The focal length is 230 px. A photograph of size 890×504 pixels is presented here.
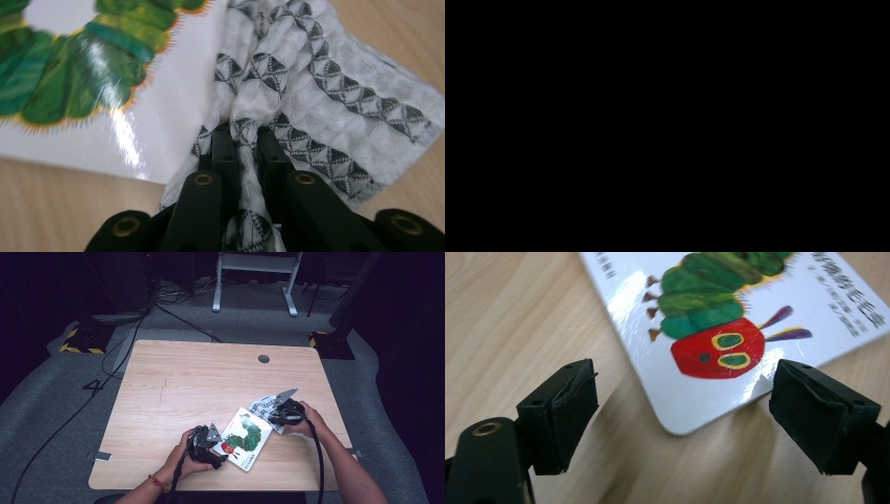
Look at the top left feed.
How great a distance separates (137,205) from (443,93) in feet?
0.57

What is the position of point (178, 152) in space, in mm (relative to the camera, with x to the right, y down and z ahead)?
(-21, 13, 112)

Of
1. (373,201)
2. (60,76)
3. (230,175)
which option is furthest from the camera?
(60,76)

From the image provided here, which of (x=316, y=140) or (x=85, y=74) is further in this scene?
(x=85, y=74)

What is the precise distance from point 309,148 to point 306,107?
0.02 metres

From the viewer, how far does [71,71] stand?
0.12m

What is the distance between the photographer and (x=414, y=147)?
3.74 inches

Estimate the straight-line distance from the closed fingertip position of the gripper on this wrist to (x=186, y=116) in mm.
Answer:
30

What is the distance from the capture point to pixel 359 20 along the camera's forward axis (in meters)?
0.13

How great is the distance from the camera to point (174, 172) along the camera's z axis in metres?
0.11

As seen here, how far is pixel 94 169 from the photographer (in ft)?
0.36

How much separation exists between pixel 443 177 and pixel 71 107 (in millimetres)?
194

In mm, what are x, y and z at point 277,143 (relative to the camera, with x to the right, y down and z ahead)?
(21, 6, 84)

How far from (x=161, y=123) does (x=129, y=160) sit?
0.92 inches

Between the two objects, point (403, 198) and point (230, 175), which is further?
point (403, 198)

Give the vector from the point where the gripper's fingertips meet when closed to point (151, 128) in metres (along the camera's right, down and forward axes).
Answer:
(-0.044, -0.007, 0.002)

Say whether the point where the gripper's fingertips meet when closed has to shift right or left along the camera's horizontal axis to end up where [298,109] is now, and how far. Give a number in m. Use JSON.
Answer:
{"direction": "right", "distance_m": 0.025}

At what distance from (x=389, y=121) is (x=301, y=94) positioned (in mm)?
39

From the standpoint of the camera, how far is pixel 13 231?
0.10 metres

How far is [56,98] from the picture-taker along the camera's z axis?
11.4cm

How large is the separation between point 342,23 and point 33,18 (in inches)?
6.76

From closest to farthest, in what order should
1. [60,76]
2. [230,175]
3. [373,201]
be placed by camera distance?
[230,175] < [373,201] < [60,76]

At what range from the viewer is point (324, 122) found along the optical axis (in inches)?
3.90

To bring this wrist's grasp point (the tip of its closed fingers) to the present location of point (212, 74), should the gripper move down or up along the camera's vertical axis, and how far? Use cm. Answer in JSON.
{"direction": "up", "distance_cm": 3.2}

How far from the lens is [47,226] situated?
10.3 cm

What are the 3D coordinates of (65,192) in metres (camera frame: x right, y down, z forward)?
(-0.074, 0.031, 0.107)

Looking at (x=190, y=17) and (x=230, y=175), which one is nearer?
(x=230, y=175)
